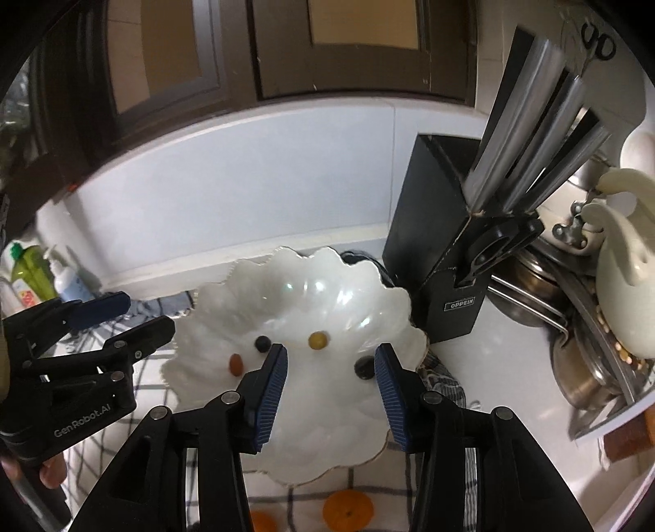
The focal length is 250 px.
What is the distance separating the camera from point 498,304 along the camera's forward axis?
32.6 cm

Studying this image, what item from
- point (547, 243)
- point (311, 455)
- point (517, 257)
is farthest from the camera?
point (517, 257)

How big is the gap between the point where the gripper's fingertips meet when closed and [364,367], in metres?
0.147

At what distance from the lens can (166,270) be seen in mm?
369

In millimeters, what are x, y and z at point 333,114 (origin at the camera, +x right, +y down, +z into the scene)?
(2, -206, 263)

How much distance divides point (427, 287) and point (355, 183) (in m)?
0.182

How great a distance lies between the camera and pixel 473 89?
0.288m

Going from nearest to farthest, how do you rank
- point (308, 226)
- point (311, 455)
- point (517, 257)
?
point (311, 455), point (517, 257), point (308, 226)

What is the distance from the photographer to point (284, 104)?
0.278 metres

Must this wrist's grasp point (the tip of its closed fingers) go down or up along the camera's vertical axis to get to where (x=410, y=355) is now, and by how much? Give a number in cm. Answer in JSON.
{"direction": "down", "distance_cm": 3.7}

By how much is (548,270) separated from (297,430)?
0.347 metres

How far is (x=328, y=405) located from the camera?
9.82 inches

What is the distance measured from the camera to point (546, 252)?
0.217m

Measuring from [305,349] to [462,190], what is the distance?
0.242 m

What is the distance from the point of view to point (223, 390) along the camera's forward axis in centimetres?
25.6

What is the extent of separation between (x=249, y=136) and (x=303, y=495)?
0.408 meters

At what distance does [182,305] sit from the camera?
365 millimetres

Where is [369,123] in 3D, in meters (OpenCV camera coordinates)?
(0.048, -0.203, 0.277)

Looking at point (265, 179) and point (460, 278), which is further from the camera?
point (265, 179)

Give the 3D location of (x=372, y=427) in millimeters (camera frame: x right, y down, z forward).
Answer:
(38, 134, 204)

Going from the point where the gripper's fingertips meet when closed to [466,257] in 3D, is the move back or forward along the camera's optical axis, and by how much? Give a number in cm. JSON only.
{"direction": "forward", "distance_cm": 5.0}

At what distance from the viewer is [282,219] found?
36.1 centimetres

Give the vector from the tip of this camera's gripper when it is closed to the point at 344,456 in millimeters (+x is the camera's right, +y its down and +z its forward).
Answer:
(10, 109, 44)

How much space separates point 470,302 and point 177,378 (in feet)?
1.112

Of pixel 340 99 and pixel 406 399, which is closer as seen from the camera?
pixel 406 399

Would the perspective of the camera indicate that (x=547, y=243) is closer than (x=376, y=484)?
No

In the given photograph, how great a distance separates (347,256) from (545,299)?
29.7 cm
